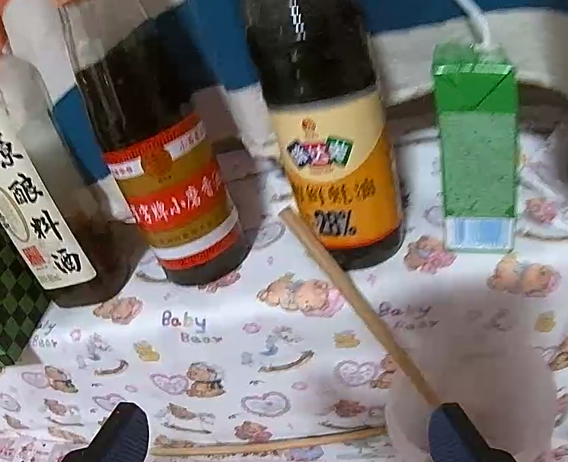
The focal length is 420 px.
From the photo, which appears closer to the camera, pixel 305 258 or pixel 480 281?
pixel 480 281

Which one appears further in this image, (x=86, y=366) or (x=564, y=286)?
(x=86, y=366)

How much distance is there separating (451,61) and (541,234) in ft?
0.384

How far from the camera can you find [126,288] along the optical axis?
11.43 inches

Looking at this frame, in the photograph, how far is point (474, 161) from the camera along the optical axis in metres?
0.195

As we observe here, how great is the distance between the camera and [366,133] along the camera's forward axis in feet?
0.646

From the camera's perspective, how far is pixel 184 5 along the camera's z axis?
21.6 centimetres

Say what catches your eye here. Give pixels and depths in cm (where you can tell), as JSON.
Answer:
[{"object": "desk", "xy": [221, 354], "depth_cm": 26.1}, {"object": "clear cup", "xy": [408, 450]}, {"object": "bottles", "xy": [316, 107], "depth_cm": 18.9}]

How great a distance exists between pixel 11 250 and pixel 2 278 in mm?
24

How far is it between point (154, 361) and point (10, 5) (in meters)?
0.261

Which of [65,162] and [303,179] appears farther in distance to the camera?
[65,162]

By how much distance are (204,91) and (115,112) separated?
6.6 centimetres

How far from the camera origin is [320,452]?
294mm

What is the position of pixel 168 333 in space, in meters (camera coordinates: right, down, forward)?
(-0.074, 0.064, 0.254)

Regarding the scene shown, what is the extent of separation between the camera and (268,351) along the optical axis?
0.258 m

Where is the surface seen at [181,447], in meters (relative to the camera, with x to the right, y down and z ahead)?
(-0.090, 0.184, 0.320)

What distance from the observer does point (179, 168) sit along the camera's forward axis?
0.230 meters

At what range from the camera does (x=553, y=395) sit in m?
0.177
